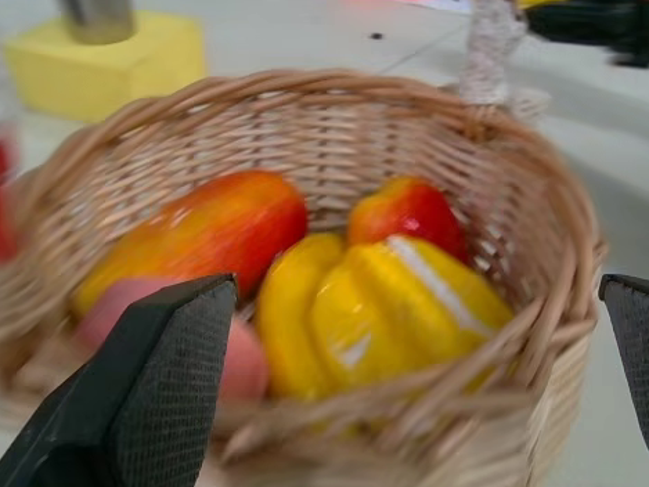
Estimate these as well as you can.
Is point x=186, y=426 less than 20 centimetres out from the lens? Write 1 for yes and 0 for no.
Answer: 1
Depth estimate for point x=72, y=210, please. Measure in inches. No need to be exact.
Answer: 9 inches
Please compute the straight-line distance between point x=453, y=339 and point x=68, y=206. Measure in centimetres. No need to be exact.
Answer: 15 centimetres
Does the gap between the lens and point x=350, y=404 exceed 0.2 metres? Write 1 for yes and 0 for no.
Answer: 0
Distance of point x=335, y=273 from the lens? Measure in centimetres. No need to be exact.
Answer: 21 centimetres
